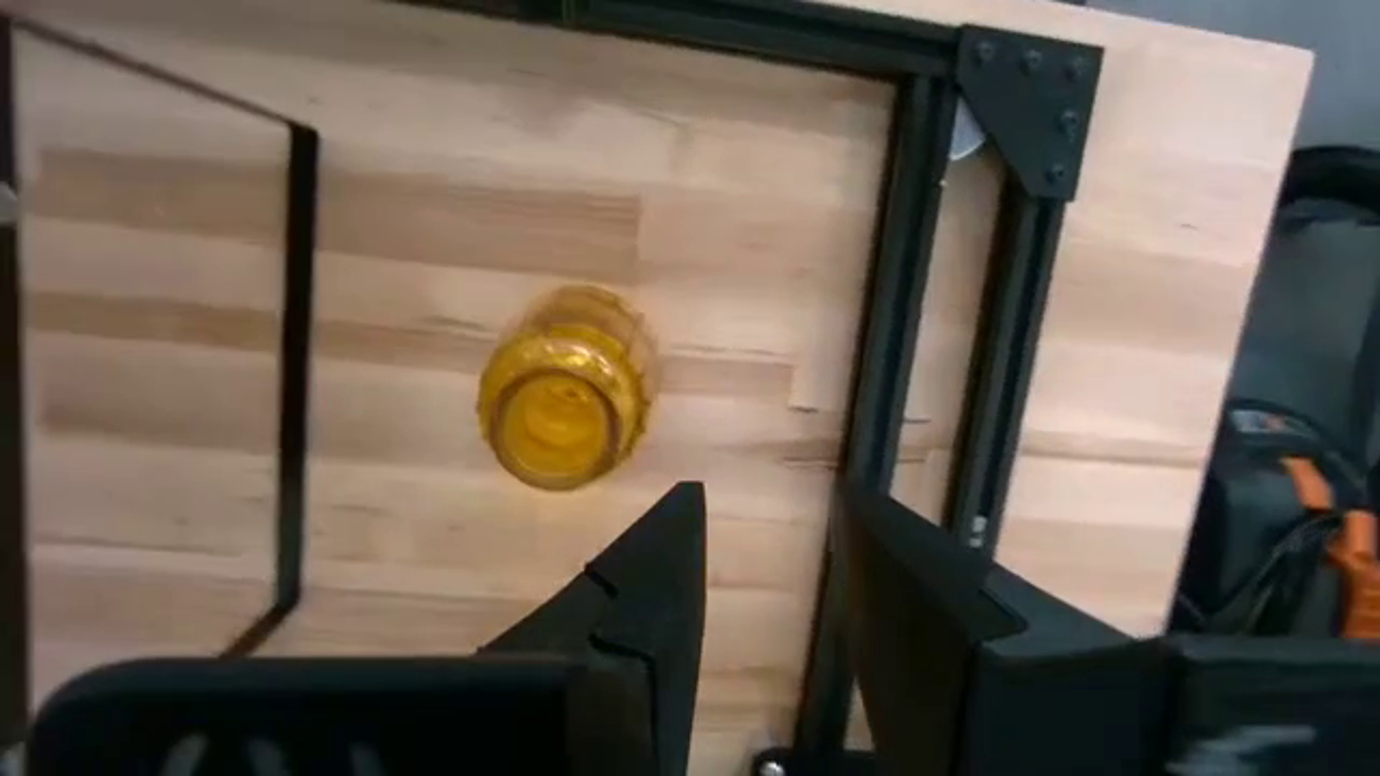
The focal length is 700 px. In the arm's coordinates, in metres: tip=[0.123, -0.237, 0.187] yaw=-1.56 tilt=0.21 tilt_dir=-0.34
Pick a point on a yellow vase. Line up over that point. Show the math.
Yellow vase: at (568, 384)
Spot straight below the gripper: (694, 357)
Offset right in the picture: about -0.044 m
Offset up in the picture: about 0.002 m
Picture right, in the arm's axes = (cos(yaw), sin(yaw)) = (cos(-1.56), sin(-1.56)) = (0.011, -1.000)
Picture up, in the arm's axes = (-sin(yaw), cos(yaw)) = (1.000, 0.011)
Move = offset right * picture right + offset up * picture up = -0.044 * (0.011, -1.000) + 0.002 * (1.000, 0.011) = (0.002, 0.044) m
Goal = tip + move = (0.123, -0.237) + (0.002, 0.044) = (0.125, -0.193) m
Distance to move = sqrt(0.002^2 + 0.044^2) = 0.044 m
Lined up to begin with (within 0.02 m)? 0.044 >= 0.02, so no
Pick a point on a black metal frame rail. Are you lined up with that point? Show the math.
Black metal frame rail: at (1023, 76)
Spot straight below the gripper: (694, 357)
Offset right in the picture: about 0.128 m
Offset up in the picture: about 0.114 m
Picture right, in the arm's axes = (cos(yaw), sin(yaw)) = (cos(-1.56), sin(-1.56)) = (0.011, -1.000)
Picture up, in the arm's axes = (-sin(yaw), cos(yaw)) = (1.000, 0.011)
Move = offset right * picture right + offset up * picture up = 0.128 * (0.011, -1.000) + 0.114 * (1.000, 0.011) = (0.115, -0.127) m
Goal = tip + move = (0.123, -0.237) + (0.115, -0.127) = (0.238, -0.364) m
Distance to move = sqrt(0.115^2 + (-0.127)^2) = 0.171 m
Lined up (within 0.02 m)? 0.171 >= 0.02, so no
